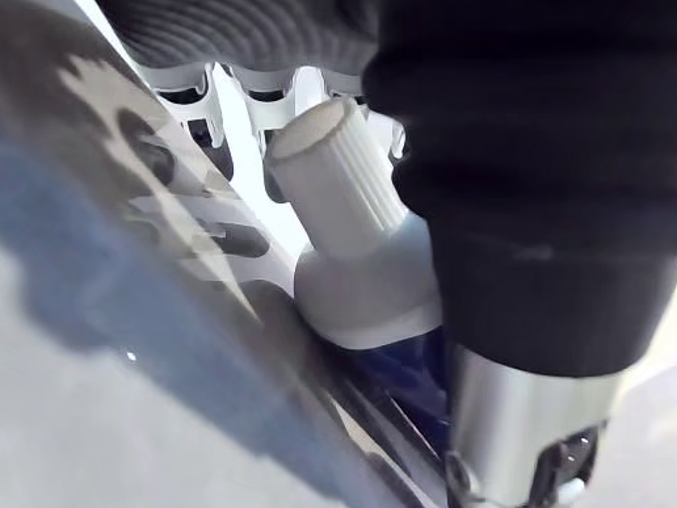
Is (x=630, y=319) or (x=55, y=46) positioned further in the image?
(x=55, y=46)

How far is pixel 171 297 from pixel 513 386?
5.9 cm

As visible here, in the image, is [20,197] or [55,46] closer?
[20,197]

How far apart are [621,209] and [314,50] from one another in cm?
4.7

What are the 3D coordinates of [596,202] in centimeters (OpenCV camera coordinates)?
(2.9, -0.6, 4.3)

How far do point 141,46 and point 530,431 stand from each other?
9.5 centimetres

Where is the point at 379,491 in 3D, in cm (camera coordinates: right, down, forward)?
(0.9, 5.2, 8.7)

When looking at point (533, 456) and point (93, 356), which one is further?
point (533, 456)

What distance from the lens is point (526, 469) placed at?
0.078 metres

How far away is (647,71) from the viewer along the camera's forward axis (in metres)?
0.036

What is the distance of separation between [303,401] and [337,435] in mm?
12

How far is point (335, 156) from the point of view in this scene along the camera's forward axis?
0.265 feet

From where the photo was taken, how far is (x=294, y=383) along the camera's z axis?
80 millimetres

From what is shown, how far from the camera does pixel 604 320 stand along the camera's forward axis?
0.054m

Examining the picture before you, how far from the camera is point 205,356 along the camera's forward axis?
6.5 centimetres

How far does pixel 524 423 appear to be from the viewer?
0.069m

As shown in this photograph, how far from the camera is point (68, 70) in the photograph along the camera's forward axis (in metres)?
0.076

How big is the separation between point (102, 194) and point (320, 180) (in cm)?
3.9

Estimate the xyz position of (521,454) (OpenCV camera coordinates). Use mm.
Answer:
(35, 38, 75)

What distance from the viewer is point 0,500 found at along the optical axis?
0.036 m

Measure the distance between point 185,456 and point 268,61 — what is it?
6.0cm
